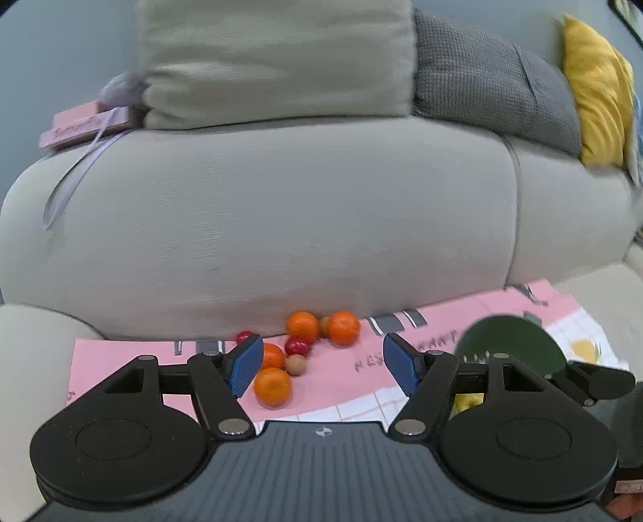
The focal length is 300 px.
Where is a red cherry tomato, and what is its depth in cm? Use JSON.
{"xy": [295, 345], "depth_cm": 38.0}
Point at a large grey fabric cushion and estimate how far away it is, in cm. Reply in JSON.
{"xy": [474, 78], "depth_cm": 36.7}
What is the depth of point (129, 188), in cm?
31.8
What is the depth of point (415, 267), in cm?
43.4
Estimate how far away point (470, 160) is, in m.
0.410
